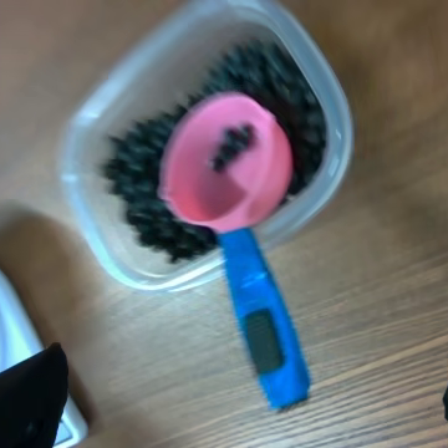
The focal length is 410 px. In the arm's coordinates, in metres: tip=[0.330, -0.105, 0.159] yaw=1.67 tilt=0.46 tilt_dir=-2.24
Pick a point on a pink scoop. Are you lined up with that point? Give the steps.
Pink scoop: at (224, 199)
Where the gripper would land: (356, 250)
Error right in the image ≈ -0.074 m
Error up in the image ≈ 0.032 m
Image right, in the arm's axes = (cos(yaw), sin(yaw)) = (cos(1.67), sin(1.67)) = (-0.099, 0.995)
Image up, in the arm's axes = (-sin(yaw), cos(yaw)) = (-0.995, -0.099)
Move = error right · image right + error up · image up = -0.074 · (-0.099, 0.995) + 0.032 · (-0.995, -0.099) = (-0.025, -0.077) m
New position = tip + move = (0.330, -0.105) + (-0.025, -0.077) = (0.305, -0.182) m
Length of the move = √((-0.025)² + (-0.077)²) = 0.081 m
Lined up (within 0.02 m)? 0.081 ≥ 0.02, so no
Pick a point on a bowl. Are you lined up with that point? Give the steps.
Bowl: at (158, 75)
Where the gripper would land: (356, 250)
Error right in the image ≈ -0.102 m
Error up in the image ≈ 0.101 m
Image right, in the arm's axes = (cos(yaw), sin(yaw)) = (cos(1.67), sin(1.67)) = (-0.099, 0.995)
Image up, in the arm's axes = (-sin(yaw), cos(yaw)) = (-0.995, -0.099)
Move = error right · image right + error up · image up = -0.102 · (-0.099, 0.995) + 0.101 · (-0.995, -0.099) = (-0.090, -0.111) m
New position = tip + move = (0.330, -0.105) + (-0.090, -0.111) = (0.240, -0.216) m
Length of the move = √((-0.090)² + (-0.111)²) = 0.143 m
Lined up (within 0.02 m)? 0.143 ≥ 0.02, so no
